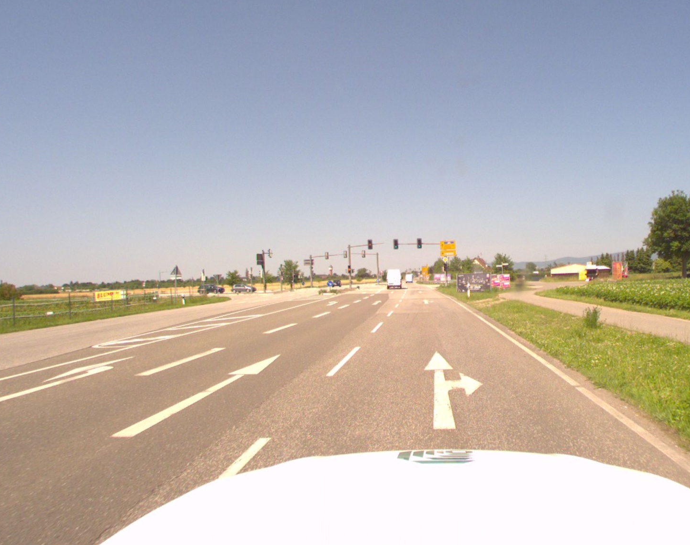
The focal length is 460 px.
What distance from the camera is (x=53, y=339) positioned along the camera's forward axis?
53.4ft

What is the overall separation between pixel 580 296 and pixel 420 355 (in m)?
23.1

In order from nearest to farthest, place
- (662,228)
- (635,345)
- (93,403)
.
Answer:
1. (93,403)
2. (635,345)
3. (662,228)

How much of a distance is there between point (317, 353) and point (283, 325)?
720 cm

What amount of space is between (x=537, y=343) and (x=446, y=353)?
221 centimetres

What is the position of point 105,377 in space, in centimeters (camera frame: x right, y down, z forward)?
(-375, 169, 831)

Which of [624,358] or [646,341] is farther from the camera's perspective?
[646,341]

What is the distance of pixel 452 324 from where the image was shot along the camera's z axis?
48.5 feet

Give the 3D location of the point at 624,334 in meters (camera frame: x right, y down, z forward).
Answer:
(6.74, 1.47, 10.09)

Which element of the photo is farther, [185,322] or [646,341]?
[185,322]

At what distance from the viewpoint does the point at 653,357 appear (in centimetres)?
686

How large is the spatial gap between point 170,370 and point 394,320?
9726 millimetres

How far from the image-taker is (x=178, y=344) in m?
12.4

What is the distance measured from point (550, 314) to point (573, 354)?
9.60m

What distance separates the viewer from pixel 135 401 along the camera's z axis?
6.56 metres

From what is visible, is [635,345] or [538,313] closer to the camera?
[635,345]

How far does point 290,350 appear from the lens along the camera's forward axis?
412 inches

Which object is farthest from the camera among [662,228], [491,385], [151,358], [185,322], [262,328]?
[662,228]

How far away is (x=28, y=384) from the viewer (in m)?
8.03

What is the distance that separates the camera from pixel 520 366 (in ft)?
24.0

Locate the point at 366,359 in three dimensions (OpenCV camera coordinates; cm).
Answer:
(47, 163, 884)

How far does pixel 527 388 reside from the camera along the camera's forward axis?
5905 millimetres

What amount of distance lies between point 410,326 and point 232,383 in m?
8.40
